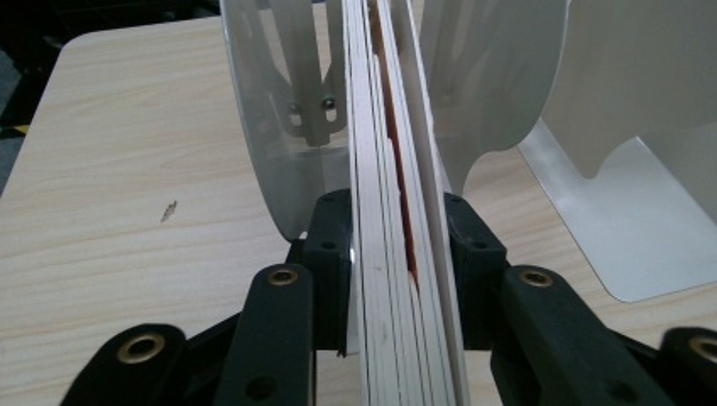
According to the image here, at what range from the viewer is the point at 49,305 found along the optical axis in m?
0.197

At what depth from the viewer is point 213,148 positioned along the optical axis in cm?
25.7

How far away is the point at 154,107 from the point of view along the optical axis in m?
0.281

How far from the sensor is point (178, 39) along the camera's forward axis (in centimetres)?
32.9

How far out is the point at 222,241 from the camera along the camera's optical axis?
21.7 centimetres

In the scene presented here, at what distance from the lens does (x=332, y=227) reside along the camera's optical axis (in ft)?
0.290

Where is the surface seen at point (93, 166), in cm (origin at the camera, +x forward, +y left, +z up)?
(24.9, 18.1, 2.4)

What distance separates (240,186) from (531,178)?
0.190 meters

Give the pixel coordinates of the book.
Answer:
[398,210]

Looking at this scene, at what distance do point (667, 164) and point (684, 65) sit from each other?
4.66 inches

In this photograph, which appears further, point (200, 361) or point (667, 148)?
point (667, 148)

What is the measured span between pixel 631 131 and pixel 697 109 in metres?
0.031

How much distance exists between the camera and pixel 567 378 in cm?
5.0

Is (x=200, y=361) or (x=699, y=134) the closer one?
(x=200, y=361)

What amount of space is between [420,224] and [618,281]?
17.5 cm

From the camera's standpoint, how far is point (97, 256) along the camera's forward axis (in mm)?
213

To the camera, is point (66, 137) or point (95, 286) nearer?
point (95, 286)

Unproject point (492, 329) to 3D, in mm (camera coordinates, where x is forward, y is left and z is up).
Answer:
(79, -30, -28)
